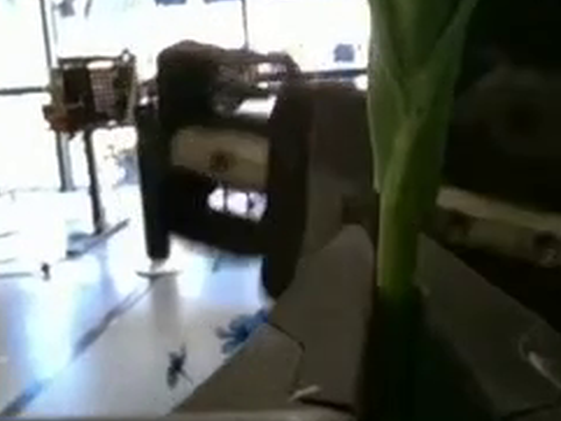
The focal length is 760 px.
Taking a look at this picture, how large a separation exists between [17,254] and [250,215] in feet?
14.836

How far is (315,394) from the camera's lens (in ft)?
0.204

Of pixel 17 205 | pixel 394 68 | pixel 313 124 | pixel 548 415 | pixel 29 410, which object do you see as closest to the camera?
pixel 548 415

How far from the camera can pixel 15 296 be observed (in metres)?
3.927

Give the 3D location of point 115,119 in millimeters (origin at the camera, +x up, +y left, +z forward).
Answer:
(511, 915, 4205)

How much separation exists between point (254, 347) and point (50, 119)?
4.408 metres

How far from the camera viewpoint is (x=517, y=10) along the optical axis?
0.564 feet

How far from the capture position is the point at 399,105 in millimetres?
85

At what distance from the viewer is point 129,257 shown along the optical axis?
14.400ft

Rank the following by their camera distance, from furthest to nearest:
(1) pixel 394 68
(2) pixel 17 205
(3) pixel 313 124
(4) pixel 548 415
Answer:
(2) pixel 17 205
(3) pixel 313 124
(1) pixel 394 68
(4) pixel 548 415

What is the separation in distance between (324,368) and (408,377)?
2.6 cm

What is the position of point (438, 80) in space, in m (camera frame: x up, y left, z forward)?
(0.015, -0.018, 0.082)

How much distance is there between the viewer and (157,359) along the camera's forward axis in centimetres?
308.3

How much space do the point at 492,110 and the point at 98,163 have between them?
4754mm

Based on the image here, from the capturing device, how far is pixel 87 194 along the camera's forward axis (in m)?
4.940

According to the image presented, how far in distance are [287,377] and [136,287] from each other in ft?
12.819

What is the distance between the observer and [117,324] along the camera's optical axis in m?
3.449

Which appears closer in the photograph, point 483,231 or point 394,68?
point 394,68

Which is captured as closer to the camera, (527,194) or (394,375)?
(394,375)

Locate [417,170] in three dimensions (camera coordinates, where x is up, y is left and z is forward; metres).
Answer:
(0.005, -0.016, 0.087)

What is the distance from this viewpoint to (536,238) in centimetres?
17.0

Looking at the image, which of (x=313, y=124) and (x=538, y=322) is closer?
(x=538, y=322)

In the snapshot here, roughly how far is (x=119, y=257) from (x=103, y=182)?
633 millimetres
